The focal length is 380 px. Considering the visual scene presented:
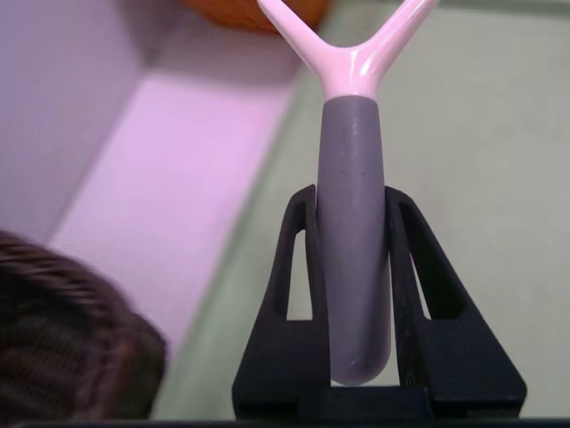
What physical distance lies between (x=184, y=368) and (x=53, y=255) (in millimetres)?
109

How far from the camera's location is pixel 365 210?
0.11 m

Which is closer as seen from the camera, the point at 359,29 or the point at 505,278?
the point at 505,278

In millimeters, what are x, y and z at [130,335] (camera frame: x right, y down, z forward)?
(-68, 54, 175)

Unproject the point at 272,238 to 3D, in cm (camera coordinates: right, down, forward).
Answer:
(-0.8, 1.7, 27.2)

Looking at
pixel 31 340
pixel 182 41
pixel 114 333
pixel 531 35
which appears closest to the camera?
pixel 114 333

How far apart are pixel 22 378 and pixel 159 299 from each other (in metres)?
0.11

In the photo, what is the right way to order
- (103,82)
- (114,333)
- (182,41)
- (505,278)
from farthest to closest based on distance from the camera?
(182,41) → (103,82) → (505,278) → (114,333)

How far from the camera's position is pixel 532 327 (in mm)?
206

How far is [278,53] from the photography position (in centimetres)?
34.9

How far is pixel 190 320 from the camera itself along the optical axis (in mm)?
273

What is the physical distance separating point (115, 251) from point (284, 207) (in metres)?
0.14

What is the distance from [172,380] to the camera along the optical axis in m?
0.25

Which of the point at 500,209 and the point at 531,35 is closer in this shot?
the point at 500,209

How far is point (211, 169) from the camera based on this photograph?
321 mm

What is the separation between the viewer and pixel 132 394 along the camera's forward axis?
18.0 cm

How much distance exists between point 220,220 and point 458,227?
17.2 centimetres

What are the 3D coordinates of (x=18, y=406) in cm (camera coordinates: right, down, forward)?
(-18.8, 13.6, 28.5)

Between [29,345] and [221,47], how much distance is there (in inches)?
11.67

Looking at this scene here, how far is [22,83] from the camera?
0.970ft

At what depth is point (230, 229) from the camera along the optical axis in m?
0.29

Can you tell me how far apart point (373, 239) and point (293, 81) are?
252mm
